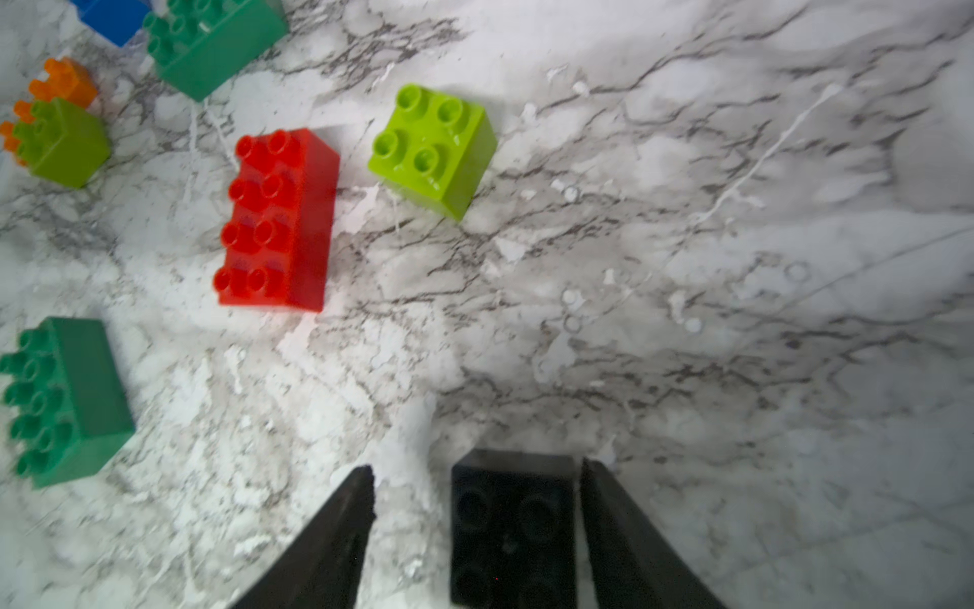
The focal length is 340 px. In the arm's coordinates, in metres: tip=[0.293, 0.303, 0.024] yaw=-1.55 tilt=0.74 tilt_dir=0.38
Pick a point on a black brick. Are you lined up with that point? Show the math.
Black brick: at (515, 522)
Spot straight below the gripper: (477, 489)
Error right in the picture ≈ 0.013 m
Error up in the picture ≈ -0.004 m
Picture right, in the arm's axes = (cos(yaw), sin(yaw)) = (cos(-1.55), sin(-1.55)) = (0.021, -1.000)
Picture up, in the arm's axes = (-sin(yaw), cos(yaw)) = (1.000, 0.021)
Move = error right × picture right + error up × picture up = 0.013 × (0.021, -1.000) + (-0.004) × (1.000, 0.021) = (-0.004, -0.013) m
New position = tip + move = (0.293, 0.303) + (-0.004, -0.013) = (0.289, 0.290) m
Distance to move = √((-0.004)² + (-0.013)²) = 0.014 m
Lined up (within 0.02 m)? 0.014 < 0.02, so yes
